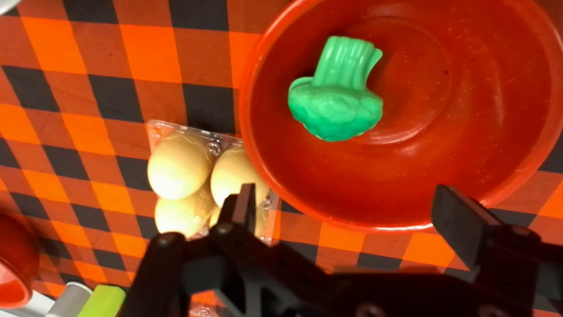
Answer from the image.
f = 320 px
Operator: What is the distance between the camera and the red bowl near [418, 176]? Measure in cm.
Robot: 22.1 centimeters.
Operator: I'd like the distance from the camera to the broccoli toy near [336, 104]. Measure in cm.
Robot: 17.4 centimeters.
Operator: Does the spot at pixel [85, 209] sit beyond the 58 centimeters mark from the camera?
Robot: Nope.
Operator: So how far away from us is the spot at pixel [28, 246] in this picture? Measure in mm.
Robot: 398 millimeters.
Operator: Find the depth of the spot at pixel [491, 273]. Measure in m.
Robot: 0.089 meters.
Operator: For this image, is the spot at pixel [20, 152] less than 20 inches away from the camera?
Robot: Yep.
